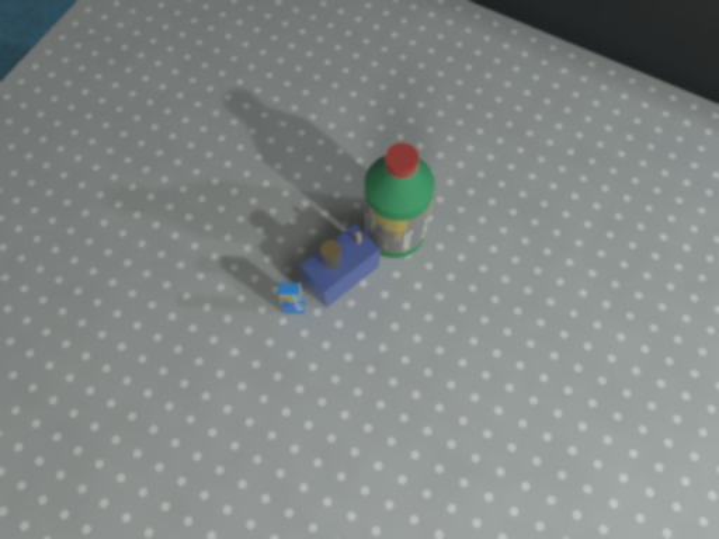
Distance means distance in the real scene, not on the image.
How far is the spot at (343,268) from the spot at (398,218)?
approximately 3 inches
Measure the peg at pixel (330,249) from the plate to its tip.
approximately 1 inch
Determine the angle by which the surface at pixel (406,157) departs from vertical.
approximately 90°
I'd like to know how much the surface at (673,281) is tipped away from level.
approximately 0°
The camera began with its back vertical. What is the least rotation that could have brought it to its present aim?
approximately 68°
